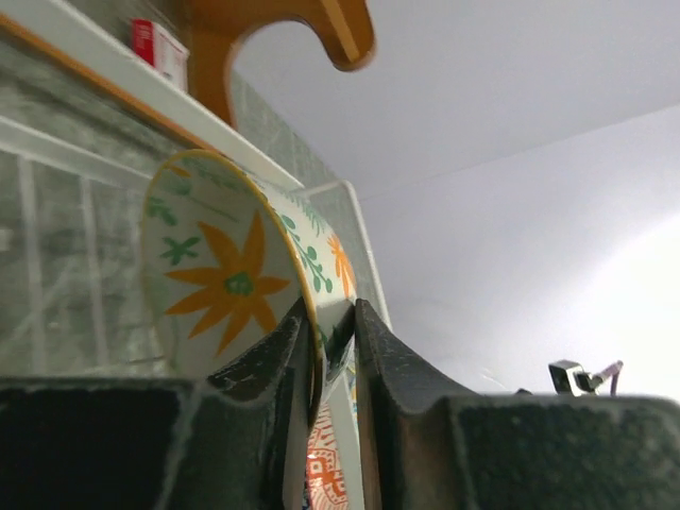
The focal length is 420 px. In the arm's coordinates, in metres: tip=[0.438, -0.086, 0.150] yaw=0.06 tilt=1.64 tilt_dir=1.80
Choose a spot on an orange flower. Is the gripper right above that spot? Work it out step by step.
Orange flower: pixel (235, 289)
Spot straight below the gripper: (49, 394)
Offset right in the picture ≈ 0.000 m
Offset up in the picture ≈ 0.033 m
Picture right, in the arm's axes = (cos(yaw), sin(yaw)) = (cos(0.06), sin(0.06)) = (0.998, 0.060)
Picture up, in the arm's axes = (-sin(yaw), cos(yaw)) = (-0.060, 0.998)
Move = offset right * picture right + offset up * picture up = 0.000 * (0.998, 0.060) + 0.033 * (-0.060, 0.998) = (-0.002, 0.033) m
Target = tip + move = (0.438, -0.086) + (-0.002, 0.033) = (0.436, -0.053) m
Length of the move = sqrt((-0.002)^2 + 0.033^2) = 0.033 m
Lined up (within 0.02 m)? 0.033 >= 0.02, so no
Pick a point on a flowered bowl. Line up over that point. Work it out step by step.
Flowered bowl: pixel (235, 247)
Spot straight below the gripper: (49, 394)
Offset right in the picture ≈ -0.014 m (measured parallel to the ground, though from here the point appears right of the landing spot)
Offset up in the picture ≈ 0.043 m
Picture right, in the arm's axes = (cos(yaw), sin(yaw)) = (cos(0.06), sin(0.06)) = (0.998, 0.060)
Picture up, in the arm's axes = (-sin(yaw), cos(yaw)) = (-0.060, 0.998)
Move = offset right * picture right + offset up * picture up = -0.014 * (0.998, 0.060) + 0.043 * (-0.060, 0.998) = (-0.017, 0.042) m
Target = tip + move = (0.438, -0.086) + (-0.017, 0.042) = (0.421, -0.044) m
Length of the move = sqrt((-0.017)^2 + 0.042^2) = 0.045 m
Lined up to begin with (within 0.02 m)? 0.045 >= 0.02, so no
